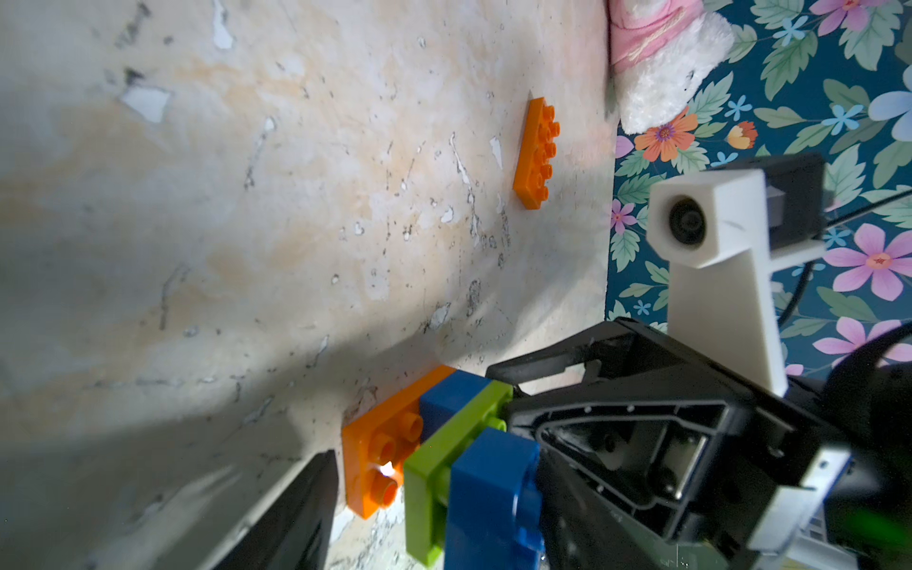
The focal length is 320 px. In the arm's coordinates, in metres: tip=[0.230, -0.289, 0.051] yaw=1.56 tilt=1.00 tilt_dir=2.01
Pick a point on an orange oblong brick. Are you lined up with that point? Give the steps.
Orange oblong brick: at (381, 438)
Where the gripper would land if lowered vertically: (440, 467)
Error right in the picture ~ -0.001 m
Error up in the picture ~ 0.001 m
Picture right, in the arm's axes = (cos(yaw), sin(yaw)) = (cos(1.56), sin(1.56)) = (0.011, 1.000)
Picture up, in the arm's axes = (-sin(yaw), cos(yaw)) = (-1.000, 0.011)
Move = error right * picture right + error up * picture up = -0.001 * (0.011, 1.000) + 0.001 * (-1.000, 0.011) = (-0.001, -0.001) m
New position = tip + move = (0.230, -0.289) + (-0.001, -0.001) = (0.229, -0.290) m
Length of the move = sqrt((-0.001)**2 + (-0.001)**2) = 0.001 m
Lined up (within 0.02 m)? 0.001 < 0.02, so yes
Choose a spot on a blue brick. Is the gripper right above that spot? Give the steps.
Blue brick: at (492, 537)
Where the gripper would land if lowered vertically: (440, 467)
Error right in the picture ~ -0.005 m (measured parallel to the ground, though from here the point appears right of the landing spot)
Error up in the picture ~ -0.008 m
Picture right, in the arm's axes = (cos(yaw), sin(yaw)) = (cos(1.56), sin(1.56)) = (0.011, 1.000)
Picture up, in the arm's axes = (-sin(yaw), cos(yaw)) = (-1.000, 0.011)
Move = error right * picture right + error up * picture up = -0.005 * (0.011, 1.000) + (-0.008) * (-1.000, 0.011) = (0.008, -0.005) m
New position = tip + move = (0.230, -0.289) + (0.008, -0.005) = (0.238, -0.294) m
Length of the move = sqrt(0.008**2 + (-0.005)**2) = 0.009 m
Lined up (within 0.02 m)? 0.009 < 0.02, so yes
